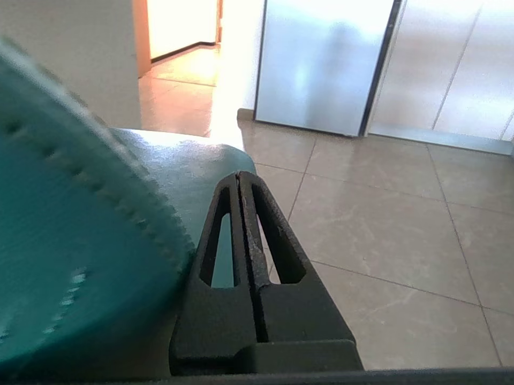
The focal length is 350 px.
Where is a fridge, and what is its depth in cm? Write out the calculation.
Position in the image: (326, 36)
Edges: (260, 56), (381, 68)
Apparent span = sqrt((381 - 260)**2 + (68 - 56)**2) = 122 px
Real span ~ 65.6 cm
Distance = focal length * real span / apparent span = 350 * 65.6 / 122 = 188.2 cm
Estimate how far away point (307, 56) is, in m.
1.89
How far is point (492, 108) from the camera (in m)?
1.74
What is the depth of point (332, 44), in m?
1.81
